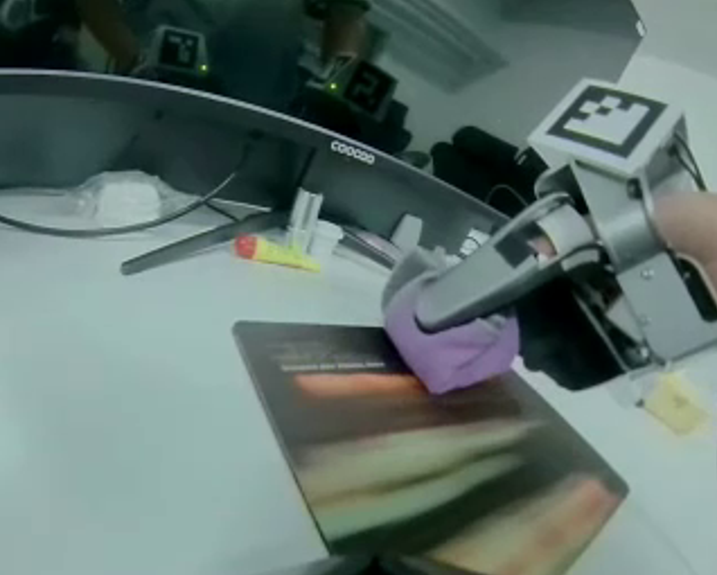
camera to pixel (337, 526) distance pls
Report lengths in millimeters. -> 102 mm
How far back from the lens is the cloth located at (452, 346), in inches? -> 7.7 in
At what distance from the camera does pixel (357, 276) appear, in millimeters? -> 356 mm
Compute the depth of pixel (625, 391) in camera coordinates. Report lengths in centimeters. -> 35.2 cm
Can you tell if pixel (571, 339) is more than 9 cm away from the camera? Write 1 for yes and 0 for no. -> 1
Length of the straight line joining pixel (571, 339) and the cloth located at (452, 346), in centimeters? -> 7.9 cm
